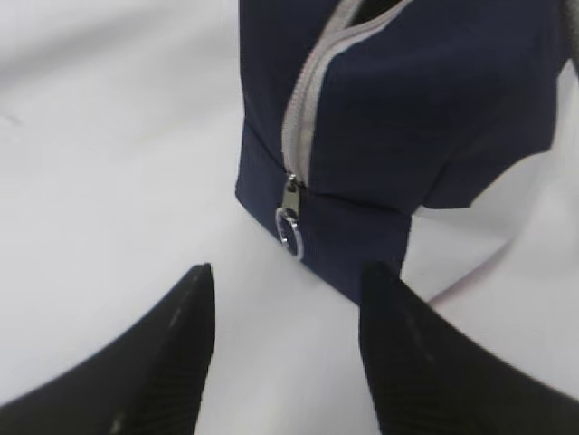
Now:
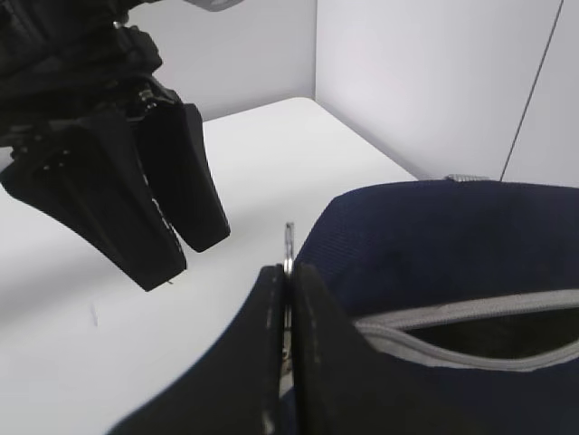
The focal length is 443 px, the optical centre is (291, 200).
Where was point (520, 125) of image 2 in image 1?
out of view
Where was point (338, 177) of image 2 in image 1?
out of view
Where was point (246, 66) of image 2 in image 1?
out of view
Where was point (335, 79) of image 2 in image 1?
out of view
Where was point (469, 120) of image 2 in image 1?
out of view
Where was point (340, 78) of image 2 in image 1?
out of view
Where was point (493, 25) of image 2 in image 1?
out of view
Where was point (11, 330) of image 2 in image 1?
out of view
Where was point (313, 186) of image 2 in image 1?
out of view
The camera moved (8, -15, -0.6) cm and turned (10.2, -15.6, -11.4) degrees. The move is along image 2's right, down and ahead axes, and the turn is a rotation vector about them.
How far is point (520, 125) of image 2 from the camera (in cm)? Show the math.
In image 1: out of view, so can't triangulate
Depth ~ 50.1 cm
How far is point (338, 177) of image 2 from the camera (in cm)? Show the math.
In image 1: out of view, so can't triangulate
Depth ~ 64.0 cm
